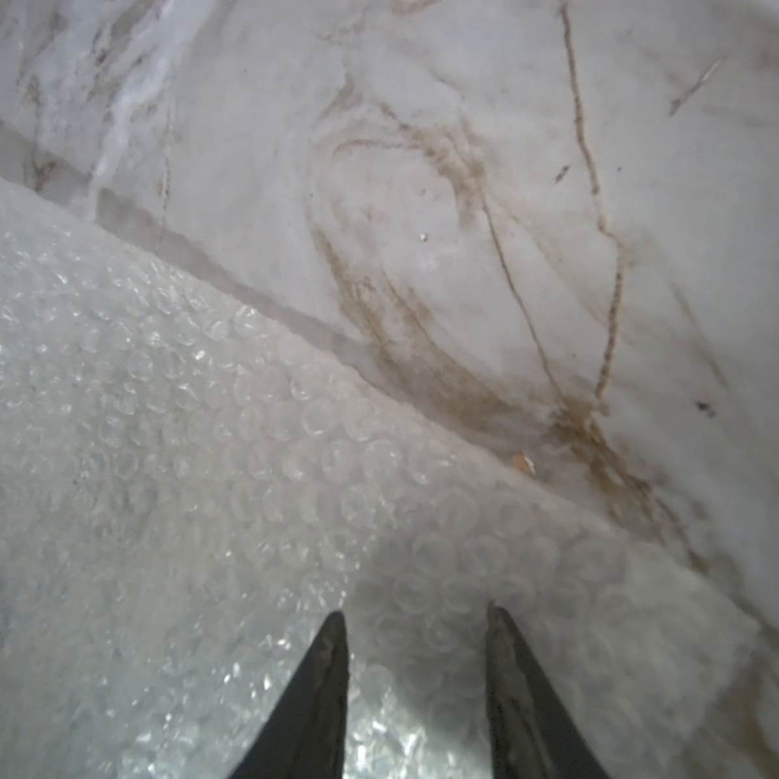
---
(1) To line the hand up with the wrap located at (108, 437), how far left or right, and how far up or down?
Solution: left by 10.2 centimeters / up by 1.0 centimeters
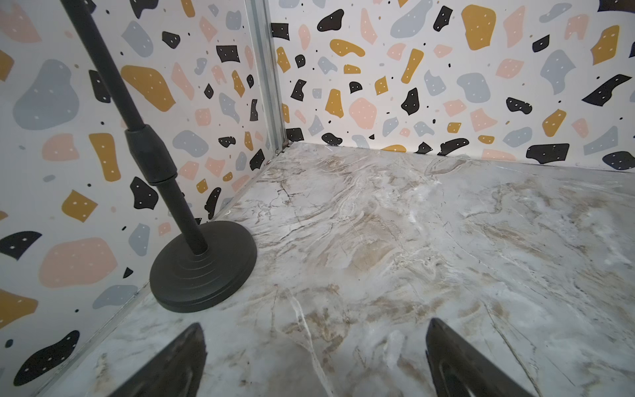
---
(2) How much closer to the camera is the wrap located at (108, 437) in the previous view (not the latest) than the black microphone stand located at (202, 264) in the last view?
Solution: 10.8 centimeters
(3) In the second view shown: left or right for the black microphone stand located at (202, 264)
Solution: left
